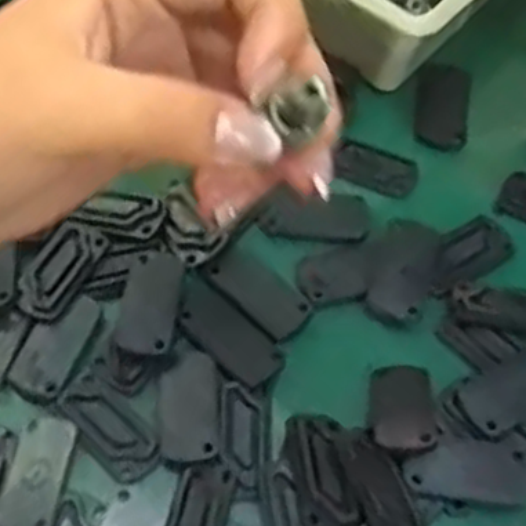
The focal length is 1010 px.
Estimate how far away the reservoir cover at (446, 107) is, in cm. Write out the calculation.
Opposite edges: (446, 64), (438, 151)
Actual span ≈ 4.3 cm
Span in pixels = √((446 − 438)² + (151 − 64)²) = 87 px
Depth = focal length × actual span ÷ span in pixels = 1010 × 4.3 ÷ 87 = 49.9 cm
